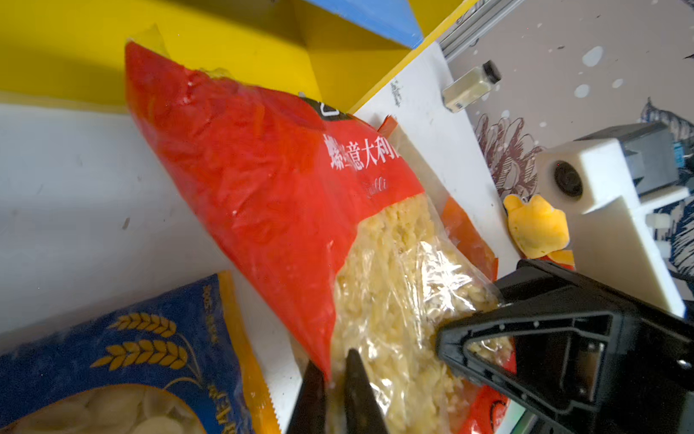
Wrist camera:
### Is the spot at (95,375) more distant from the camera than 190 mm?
no

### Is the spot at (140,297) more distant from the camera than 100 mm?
yes

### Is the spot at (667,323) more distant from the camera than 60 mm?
yes

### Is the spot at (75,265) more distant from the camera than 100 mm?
yes

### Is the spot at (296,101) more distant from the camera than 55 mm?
yes

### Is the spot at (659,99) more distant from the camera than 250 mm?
yes

